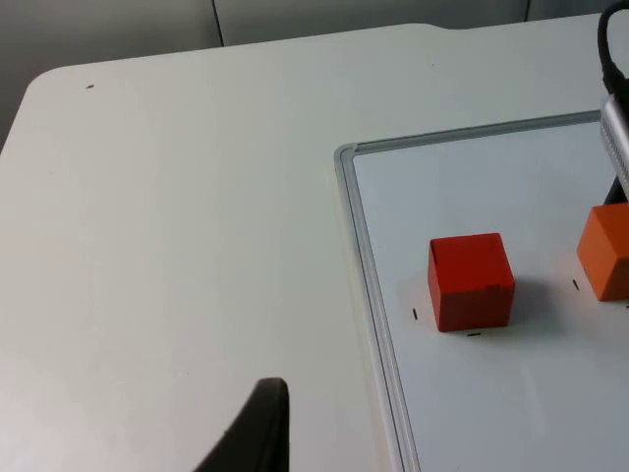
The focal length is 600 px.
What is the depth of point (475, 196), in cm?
53.9
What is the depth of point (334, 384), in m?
0.432
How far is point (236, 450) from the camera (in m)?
0.084
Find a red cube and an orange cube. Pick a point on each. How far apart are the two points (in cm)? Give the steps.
Red cube: pixel (471, 281), depth ≈ 41.0 cm
Orange cube: pixel (606, 252), depth ≈ 43.0 cm
Offset across the image ≈ 10.2 cm
Depth offset = 43.0 − 41.0 = 2.0 cm
Straight-line distance = √(offset across the image² + depth offset²) = √(10.2² + 2.0²) = 10.4 cm
